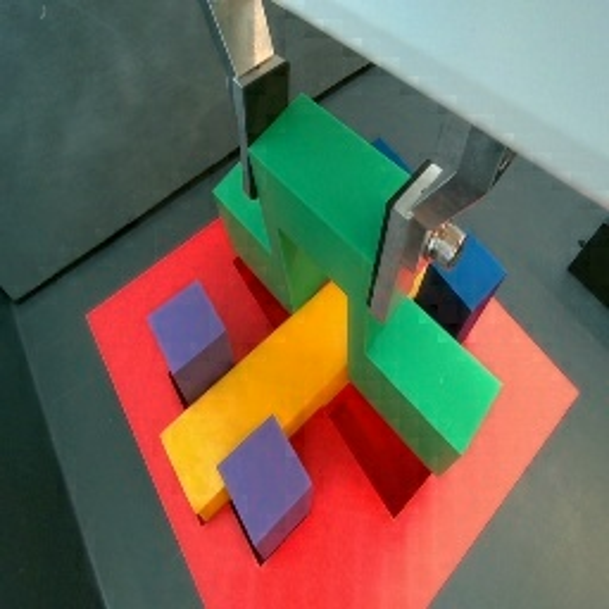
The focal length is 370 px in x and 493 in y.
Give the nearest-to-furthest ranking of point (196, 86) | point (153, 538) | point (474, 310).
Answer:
point (474, 310) < point (153, 538) < point (196, 86)

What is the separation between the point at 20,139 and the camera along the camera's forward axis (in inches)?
11.80

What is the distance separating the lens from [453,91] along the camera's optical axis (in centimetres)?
6.5

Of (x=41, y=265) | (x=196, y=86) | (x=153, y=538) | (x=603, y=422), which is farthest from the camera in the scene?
(x=196, y=86)

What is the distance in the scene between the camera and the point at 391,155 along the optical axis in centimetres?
23.1

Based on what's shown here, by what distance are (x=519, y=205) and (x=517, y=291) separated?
79 millimetres

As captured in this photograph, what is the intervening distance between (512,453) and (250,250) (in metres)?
0.180

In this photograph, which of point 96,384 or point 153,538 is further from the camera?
point 96,384

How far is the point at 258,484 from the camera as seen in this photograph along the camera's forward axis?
0.515ft

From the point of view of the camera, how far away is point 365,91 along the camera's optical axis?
0.430 metres

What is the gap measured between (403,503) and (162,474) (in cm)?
13.6

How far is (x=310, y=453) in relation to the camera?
21.6cm

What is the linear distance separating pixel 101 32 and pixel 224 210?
0.203m

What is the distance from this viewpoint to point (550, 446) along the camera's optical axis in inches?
10.63

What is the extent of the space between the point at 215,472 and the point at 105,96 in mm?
274

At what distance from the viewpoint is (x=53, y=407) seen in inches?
11.11

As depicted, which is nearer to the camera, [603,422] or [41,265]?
[603,422]

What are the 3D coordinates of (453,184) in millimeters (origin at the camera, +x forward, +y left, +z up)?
(97, -41, 24)

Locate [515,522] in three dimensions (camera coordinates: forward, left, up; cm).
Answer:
(25.0, -14.8, -11.0)

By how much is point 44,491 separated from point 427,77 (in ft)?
0.934

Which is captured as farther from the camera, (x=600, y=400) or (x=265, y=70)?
(x=600, y=400)

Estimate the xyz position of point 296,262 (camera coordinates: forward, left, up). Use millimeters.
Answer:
(202, 1, 18)

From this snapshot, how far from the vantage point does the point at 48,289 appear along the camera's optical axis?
325 millimetres
